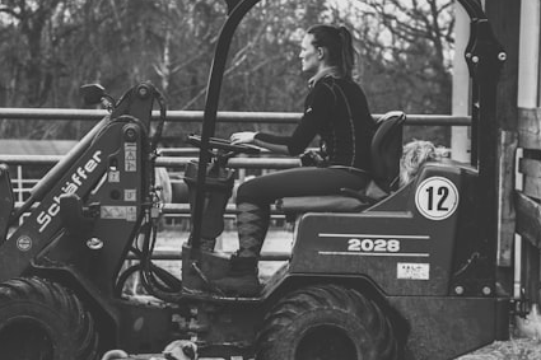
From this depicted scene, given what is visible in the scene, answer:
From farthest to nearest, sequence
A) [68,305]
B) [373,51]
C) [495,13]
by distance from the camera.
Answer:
[373,51]
[495,13]
[68,305]

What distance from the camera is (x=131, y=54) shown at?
263 feet

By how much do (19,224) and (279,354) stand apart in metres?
1.73

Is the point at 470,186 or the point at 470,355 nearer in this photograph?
the point at 470,186

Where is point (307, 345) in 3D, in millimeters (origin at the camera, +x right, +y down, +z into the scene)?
(210, 939, 20043)

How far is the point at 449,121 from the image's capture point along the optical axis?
91.0 feet

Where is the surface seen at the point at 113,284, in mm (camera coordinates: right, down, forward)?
(-918, 612, 20707)

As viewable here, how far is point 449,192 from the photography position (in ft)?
65.9

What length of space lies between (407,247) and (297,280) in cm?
68

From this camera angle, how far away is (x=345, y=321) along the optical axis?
19841 millimetres

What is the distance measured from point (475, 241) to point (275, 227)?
39.4 metres

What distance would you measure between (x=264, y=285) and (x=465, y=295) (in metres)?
1.53

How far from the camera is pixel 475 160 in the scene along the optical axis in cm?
2100

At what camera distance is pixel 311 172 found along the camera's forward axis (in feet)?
66.8

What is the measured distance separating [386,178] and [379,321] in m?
0.99

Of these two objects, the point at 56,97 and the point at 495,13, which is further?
the point at 56,97

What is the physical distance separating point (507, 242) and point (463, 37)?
16.6 m

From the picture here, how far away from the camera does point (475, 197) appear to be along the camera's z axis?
66.1 feet

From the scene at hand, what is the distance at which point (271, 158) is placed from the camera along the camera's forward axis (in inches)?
1065

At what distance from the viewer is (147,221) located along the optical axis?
69.1 feet

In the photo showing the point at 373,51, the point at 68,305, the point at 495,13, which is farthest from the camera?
the point at 373,51

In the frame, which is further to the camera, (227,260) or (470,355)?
(470,355)

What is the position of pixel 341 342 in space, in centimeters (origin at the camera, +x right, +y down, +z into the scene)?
(41, 93, 2008)
